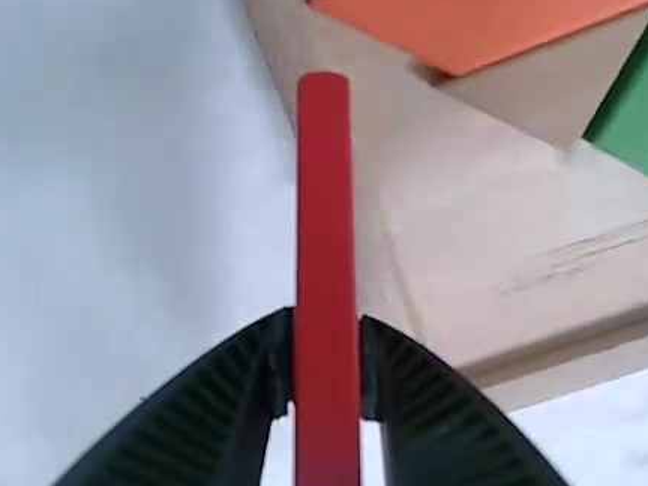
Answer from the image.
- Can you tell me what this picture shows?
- A gripper with dark ridged fingers holds a long bar above a pale surface, next to a light wooden tray with coloured pieces in it.
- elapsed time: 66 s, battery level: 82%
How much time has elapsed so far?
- 66 seconds.
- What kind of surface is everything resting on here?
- It looks like a plain, pale white or light grey surface.
- is the camera less than 36 centimetres away from pixel 467,66
- Yes
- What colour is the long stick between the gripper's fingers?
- Red.
